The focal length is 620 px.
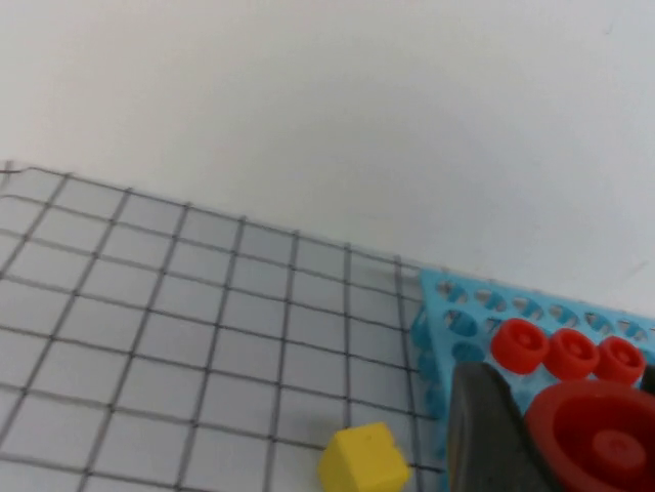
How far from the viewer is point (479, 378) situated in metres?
0.105

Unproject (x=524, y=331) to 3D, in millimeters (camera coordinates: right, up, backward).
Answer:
(118, -48, -381)

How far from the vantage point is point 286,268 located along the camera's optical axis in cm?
54.5

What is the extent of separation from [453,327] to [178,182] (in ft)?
0.891

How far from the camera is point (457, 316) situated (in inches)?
18.97

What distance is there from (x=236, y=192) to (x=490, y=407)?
0.488m

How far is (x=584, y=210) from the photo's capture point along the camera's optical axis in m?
0.565

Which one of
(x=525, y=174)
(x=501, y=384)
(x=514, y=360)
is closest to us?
(x=501, y=384)

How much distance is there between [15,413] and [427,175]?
0.362 metres

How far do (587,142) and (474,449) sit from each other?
49.3cm

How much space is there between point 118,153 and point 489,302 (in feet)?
1.111

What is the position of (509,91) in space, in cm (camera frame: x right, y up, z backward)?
(14.0, 12.7, -49.2)

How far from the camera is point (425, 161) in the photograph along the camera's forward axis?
21.18 inches

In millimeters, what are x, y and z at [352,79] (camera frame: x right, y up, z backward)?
(17, 137, -492)

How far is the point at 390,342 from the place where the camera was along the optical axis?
509mm

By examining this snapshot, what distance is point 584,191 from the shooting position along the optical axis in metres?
0.551

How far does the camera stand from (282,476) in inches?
14.91

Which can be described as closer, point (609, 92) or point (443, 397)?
point (443, 397)

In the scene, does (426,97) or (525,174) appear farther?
(525,174)

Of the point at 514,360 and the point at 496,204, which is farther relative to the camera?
the point at 496,204

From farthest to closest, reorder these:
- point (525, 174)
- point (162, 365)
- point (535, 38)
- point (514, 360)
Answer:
point (525, 174) → point (535, 38) → point (162, 365) → point (514, 360)

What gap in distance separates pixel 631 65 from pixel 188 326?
383mm

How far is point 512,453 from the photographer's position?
0.265 feet
